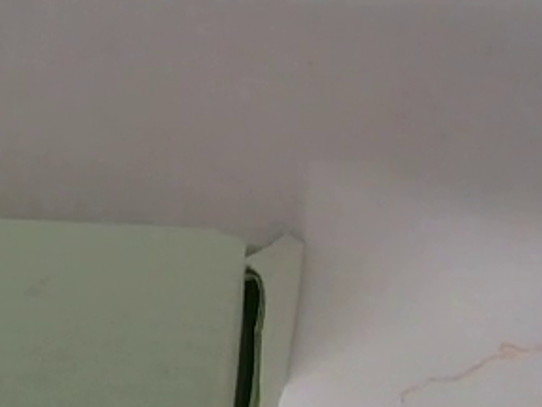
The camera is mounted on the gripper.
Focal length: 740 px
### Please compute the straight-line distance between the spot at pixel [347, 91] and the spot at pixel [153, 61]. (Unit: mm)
Approx. 55 millimetres

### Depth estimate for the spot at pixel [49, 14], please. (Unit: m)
Approx. 0.213 metres

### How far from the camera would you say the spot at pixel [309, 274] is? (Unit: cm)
Approx. 20.1 centimetres

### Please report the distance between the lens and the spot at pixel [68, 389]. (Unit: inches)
Approx. 3.2 inches

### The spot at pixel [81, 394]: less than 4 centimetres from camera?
No

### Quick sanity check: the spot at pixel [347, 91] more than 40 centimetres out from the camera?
No

